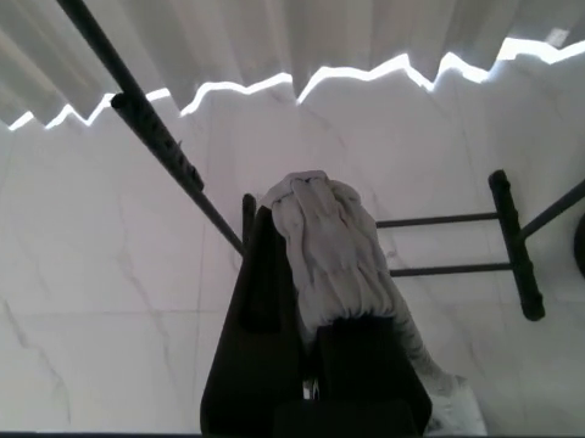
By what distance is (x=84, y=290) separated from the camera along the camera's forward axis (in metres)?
1.190

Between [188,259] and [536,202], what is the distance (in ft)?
3.301

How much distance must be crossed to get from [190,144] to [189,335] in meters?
0.636

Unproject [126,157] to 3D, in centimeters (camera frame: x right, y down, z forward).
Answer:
(-58.7, -21.8, 134.6)

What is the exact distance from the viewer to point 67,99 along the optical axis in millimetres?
1326

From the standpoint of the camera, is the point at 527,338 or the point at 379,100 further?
the point at 379,100

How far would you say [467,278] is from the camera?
108.9cm

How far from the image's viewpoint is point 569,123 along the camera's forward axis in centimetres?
122.1

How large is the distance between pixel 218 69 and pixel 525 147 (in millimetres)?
987

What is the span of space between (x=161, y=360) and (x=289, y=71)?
97.3cm

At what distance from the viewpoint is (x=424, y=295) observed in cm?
108.5

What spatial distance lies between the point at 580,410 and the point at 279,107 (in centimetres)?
115.1

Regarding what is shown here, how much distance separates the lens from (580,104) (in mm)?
1239

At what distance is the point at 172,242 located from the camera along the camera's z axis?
1.215 metres

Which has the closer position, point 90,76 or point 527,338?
point 527,338

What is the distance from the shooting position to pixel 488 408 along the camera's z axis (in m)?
0.965

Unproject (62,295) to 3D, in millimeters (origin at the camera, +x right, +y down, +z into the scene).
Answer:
(-731, 243, 1190)

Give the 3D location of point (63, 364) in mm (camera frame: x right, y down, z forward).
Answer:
(-683, 437, 1114)

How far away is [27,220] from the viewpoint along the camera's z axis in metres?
1.296

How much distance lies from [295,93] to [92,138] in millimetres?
759

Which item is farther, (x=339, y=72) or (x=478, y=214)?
(x=339, y=72)
